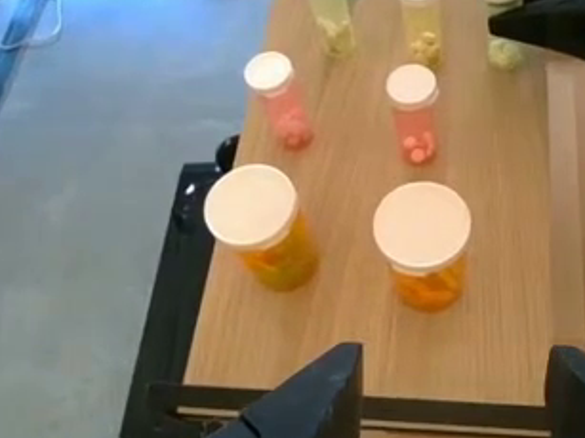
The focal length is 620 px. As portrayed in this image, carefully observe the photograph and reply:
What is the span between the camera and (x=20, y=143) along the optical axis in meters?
1.886

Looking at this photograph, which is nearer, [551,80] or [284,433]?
[284,433]

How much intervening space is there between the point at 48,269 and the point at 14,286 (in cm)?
8.8

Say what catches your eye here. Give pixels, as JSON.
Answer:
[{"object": "shelf", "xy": [475, 204]}]

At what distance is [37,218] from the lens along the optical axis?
5.651 feet

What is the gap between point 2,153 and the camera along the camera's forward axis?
1.882 meters

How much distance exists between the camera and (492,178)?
36.9cm

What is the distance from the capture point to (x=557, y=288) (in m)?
0.463

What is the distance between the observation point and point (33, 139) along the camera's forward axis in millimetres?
1885

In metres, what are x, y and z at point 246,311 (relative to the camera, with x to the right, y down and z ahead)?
(-0.025, 0.053, 0.361)

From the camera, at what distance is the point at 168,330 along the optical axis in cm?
90.6

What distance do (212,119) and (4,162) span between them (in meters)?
0.582

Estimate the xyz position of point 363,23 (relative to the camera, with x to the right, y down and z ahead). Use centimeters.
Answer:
(5.4, -14.3, 46.4)

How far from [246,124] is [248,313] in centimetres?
13.5

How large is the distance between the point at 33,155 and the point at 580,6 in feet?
5.702

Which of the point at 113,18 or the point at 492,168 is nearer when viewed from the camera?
the point at 492,168

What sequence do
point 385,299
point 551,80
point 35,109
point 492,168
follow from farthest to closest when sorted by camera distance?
point 35,109, point 551,80, point 492,168, point 385,299

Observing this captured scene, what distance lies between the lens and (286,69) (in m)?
0.374
